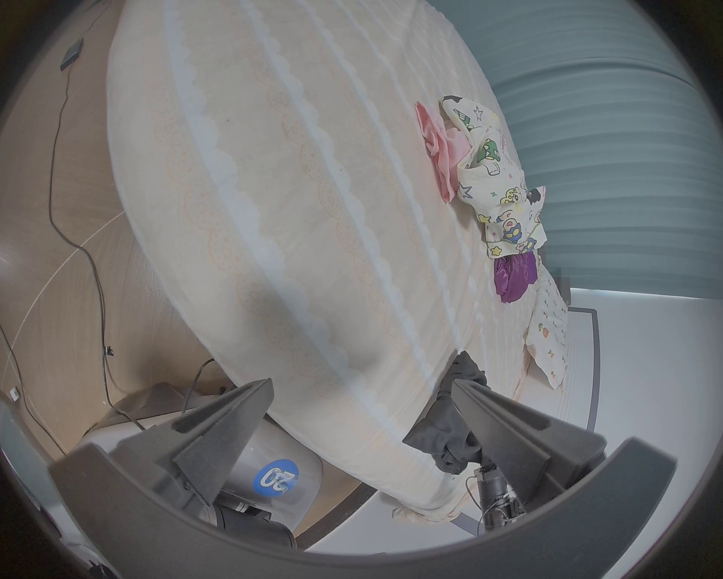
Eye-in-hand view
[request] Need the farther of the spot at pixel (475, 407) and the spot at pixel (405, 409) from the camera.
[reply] The spot at pixel (405, 409) is the more distant one.
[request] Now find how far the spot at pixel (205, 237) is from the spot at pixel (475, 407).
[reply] Close to 6.2 inches.
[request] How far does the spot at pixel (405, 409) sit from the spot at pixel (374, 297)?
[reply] The distance is about 5.5 inches.
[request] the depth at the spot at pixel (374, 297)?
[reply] Estimated at 6.4 inches.
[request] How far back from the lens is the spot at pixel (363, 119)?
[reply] The depth is 5.8 inches.
